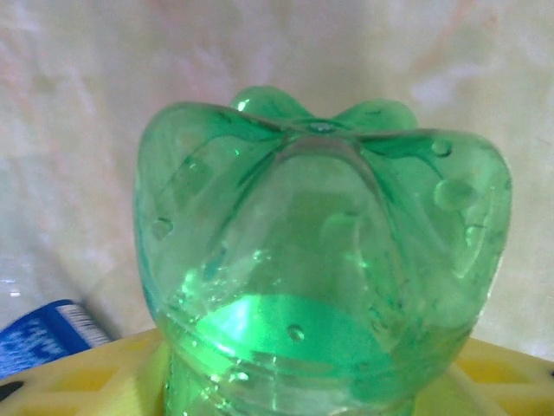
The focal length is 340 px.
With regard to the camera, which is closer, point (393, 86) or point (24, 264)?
point (393, 86)

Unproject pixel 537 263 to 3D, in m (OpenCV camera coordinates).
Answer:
(0.075, 0.016, 0.098)

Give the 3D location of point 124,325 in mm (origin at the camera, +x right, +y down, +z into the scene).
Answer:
(-89, 67, 191)

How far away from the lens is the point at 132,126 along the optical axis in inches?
5.69

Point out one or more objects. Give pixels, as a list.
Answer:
- green bottle [320, 251]

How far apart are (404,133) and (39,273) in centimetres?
22.9

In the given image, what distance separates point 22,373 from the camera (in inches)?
2.68

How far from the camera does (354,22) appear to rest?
0.323 ft

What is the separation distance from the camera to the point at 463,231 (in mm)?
100

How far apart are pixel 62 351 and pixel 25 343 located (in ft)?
0.054

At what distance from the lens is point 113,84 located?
0.142 meters

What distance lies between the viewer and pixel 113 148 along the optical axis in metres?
0.153

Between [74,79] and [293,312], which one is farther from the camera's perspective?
[74,79]

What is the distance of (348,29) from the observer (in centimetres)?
10.0

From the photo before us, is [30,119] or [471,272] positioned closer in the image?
[471,272]

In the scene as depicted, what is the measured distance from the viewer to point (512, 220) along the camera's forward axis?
9.7cm

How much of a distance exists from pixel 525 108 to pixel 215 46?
0.098 m

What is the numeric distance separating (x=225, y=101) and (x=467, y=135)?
0.081 meters
